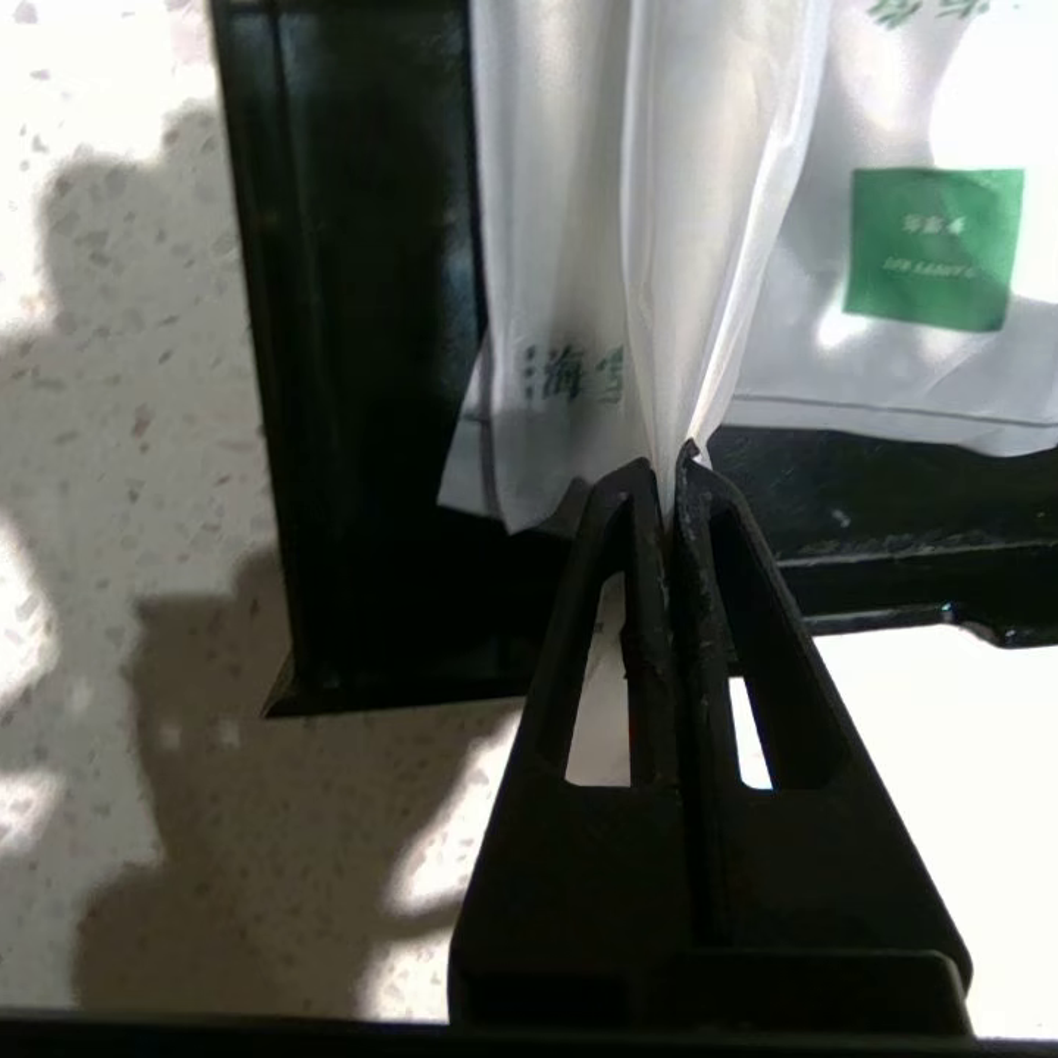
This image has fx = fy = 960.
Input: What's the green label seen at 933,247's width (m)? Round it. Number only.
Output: 0.03
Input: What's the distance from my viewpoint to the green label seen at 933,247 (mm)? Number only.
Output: 171
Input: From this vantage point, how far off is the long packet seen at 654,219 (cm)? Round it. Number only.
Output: 14
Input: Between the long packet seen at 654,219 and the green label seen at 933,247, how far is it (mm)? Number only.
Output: 59
